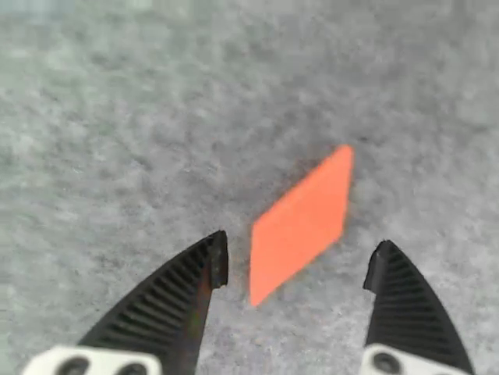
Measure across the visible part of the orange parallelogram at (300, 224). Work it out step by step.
Real span ~ 2.7 cm
Edges: (278, 200), (323, 250)
Span in the image = sqrt((323 - 278)**2 + (250 - 200)**2) = 67 px
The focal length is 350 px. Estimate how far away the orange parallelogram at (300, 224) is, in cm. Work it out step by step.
Distance = focal length * real span / span in the image = 350 * 2.7 / 67 = 14.1 cm
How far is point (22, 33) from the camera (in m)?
0.116
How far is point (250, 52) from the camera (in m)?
0.124
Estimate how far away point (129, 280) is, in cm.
14.9
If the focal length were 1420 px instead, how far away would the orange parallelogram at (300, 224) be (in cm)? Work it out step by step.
Distance = focal length * real span / span in the image = 1420 * 2.7 / 67 = 57.2 cm
